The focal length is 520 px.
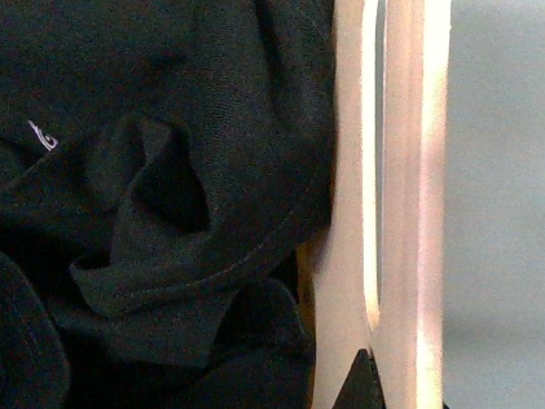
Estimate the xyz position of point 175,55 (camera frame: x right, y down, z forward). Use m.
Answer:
(-0.033, -0.051, 0.186)

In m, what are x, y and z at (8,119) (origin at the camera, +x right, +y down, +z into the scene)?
(-0.107, -0.034, 0.225)

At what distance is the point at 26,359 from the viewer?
0.673 feet

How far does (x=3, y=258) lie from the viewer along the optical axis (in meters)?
0.203

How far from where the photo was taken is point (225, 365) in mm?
199

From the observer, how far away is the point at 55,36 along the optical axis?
0.636ft

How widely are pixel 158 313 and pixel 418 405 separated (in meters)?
0.128

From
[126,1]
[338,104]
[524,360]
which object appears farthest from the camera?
[524,360]

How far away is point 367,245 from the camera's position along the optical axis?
0.108 metres

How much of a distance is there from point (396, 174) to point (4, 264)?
6.98 inches

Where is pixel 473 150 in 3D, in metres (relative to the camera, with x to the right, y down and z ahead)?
(0.128, -0.035, 0.321)

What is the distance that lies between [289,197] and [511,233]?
8.99 inches

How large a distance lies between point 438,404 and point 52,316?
0.566ft

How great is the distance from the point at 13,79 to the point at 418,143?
0.629ft

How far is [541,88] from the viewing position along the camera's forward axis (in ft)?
1.083

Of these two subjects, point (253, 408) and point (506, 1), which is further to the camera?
point (506, 1)

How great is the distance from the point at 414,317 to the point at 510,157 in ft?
0.960

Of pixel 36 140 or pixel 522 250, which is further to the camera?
pixel 522 250

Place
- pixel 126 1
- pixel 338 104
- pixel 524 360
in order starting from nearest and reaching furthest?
pixel 338 104 → pixel 126 1 → pixel 524 360

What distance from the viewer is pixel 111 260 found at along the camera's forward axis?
173 millimetres

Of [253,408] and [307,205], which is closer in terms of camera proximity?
[307,205]

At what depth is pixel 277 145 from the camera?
13.1 centimetres

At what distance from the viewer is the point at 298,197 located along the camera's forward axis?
13.8 centimetres
